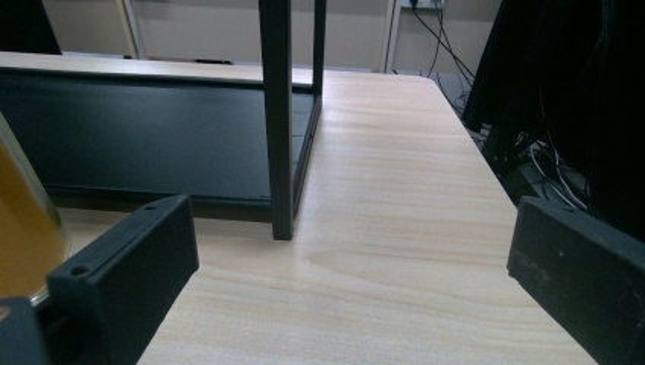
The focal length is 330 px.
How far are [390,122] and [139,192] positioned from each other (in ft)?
0.579

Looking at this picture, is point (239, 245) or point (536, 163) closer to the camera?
point (239, 245)

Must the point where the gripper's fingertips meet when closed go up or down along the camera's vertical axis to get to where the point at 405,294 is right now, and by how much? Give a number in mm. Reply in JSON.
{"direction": "down", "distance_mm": 32}

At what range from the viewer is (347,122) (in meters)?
0.248

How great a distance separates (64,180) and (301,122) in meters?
0.132

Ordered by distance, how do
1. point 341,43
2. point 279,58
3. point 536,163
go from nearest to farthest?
point 279,58 → point 536,163 → point 341,43

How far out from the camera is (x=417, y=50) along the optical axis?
1359 millimetres

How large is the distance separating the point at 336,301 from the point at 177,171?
107 mm

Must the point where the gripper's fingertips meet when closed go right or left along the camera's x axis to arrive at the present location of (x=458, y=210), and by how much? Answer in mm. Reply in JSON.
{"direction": "right", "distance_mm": 60}

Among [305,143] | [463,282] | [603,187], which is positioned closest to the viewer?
[463,282]

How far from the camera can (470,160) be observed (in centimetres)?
20.8

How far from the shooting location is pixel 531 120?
970mm

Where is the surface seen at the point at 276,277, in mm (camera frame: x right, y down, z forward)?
(-17, 35, 125)

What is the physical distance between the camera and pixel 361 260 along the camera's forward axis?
0.439 ft

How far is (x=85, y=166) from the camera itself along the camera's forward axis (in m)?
0.170

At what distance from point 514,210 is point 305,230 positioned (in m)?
0.108

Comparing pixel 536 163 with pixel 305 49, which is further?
pixel 305 49

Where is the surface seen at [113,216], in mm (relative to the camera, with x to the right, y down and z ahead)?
(-95, 15, 150)

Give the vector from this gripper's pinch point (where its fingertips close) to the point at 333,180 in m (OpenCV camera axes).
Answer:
(-0.002, -0.011, 0.070)

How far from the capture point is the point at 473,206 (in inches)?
6.65

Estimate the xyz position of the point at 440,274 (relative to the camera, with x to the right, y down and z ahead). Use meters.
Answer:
(0.047, 0.035, 0.130)

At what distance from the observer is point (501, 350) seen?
105 mm

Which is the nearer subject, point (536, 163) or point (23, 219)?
point (23, 219)

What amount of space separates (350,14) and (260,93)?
3.944 ft

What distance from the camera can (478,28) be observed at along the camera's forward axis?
128.8 centimetres

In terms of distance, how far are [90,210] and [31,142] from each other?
0.251 ft

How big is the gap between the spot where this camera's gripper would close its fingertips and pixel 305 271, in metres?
0.034
